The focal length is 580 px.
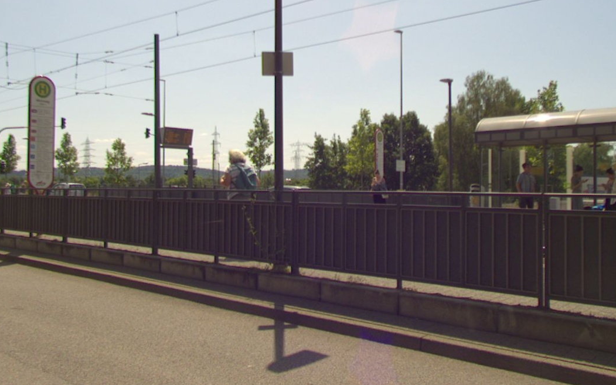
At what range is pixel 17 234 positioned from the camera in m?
11.7

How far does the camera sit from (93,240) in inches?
389

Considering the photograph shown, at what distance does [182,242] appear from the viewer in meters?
8.16

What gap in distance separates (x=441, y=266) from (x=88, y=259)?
6.38m

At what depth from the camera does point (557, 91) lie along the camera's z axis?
3516cm

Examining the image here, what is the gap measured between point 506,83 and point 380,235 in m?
63.3

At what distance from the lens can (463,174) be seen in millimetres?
64395

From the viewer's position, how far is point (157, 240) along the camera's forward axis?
8.55 metres

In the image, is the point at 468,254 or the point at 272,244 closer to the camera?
the point at 468,254

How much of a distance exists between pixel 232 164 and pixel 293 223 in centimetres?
216

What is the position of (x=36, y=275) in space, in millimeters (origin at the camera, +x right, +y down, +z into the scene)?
(-4386, 1301, 9470)

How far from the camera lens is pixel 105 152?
6669cm

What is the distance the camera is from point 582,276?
4.67 meters

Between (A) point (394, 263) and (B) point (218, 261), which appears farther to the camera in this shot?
(B) point (218, 261)

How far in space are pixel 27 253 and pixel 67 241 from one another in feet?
4.57

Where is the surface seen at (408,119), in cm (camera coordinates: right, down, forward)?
(1279, -907, 7425)

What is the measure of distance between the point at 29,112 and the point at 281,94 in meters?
6.92

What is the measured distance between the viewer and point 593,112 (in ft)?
50.5

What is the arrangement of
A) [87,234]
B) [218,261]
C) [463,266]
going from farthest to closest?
[87,234] > [218,261] > [463,266]

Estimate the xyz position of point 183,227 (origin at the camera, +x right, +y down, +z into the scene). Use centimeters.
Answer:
(-174, 48, 819)

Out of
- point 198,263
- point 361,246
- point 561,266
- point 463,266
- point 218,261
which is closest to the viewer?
point 561,266

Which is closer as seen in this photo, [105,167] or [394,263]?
[394,263]

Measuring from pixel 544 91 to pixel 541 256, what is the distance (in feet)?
110
